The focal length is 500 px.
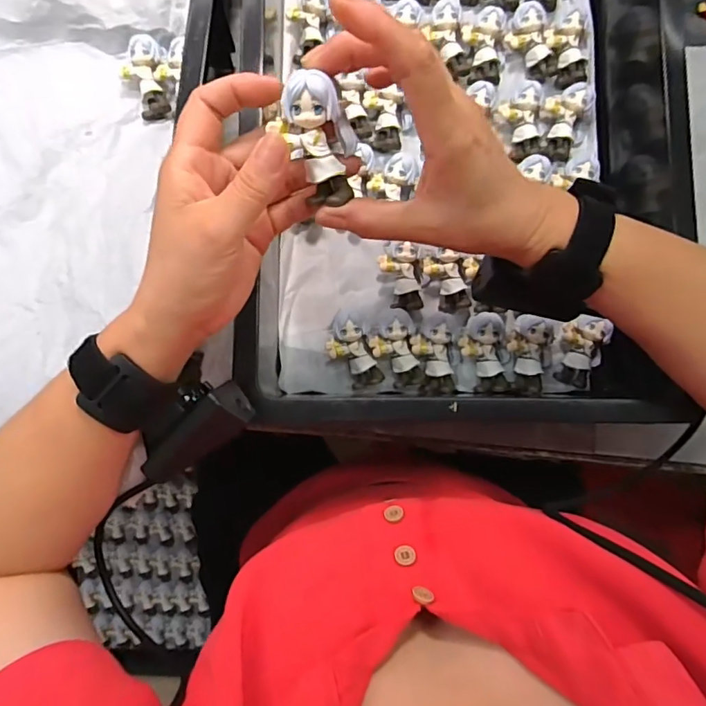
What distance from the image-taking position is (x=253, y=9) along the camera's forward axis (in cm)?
34.1

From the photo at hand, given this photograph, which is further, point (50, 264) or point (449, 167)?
point (50, 264)

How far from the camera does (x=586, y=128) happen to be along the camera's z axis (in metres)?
0.418

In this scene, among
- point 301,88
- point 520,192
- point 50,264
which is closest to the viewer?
point 301,88

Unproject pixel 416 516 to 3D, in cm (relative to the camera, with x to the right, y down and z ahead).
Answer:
(3.7, 9.4, 29.0)

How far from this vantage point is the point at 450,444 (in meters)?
0.416

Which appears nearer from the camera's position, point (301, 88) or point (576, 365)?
point (301, 88)

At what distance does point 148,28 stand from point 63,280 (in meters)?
0.212

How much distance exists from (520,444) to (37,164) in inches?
17.54

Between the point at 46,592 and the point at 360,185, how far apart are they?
337 mm

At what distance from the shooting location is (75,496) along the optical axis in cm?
26.7

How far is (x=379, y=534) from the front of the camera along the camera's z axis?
0.934 feet

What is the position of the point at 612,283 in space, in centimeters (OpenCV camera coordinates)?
(14.3, -3.8, 27.6)

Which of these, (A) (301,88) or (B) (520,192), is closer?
(A) (301,88)

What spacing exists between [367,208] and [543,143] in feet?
0.800

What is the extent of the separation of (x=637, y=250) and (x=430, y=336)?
15.4 centimetres

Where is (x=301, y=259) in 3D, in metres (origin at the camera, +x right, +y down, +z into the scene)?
(-0.042, -0.077, 0.409)

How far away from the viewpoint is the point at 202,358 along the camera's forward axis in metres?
0.405

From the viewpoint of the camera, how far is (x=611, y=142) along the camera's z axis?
0.420 meters

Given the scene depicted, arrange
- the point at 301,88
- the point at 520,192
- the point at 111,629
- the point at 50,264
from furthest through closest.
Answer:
the point at 111,629 > the point at 50,264 > the point at 520,192 > the point at 301,88

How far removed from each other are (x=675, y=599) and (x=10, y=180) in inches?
19.82

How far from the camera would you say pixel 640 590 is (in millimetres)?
209

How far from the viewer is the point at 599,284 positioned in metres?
0.279
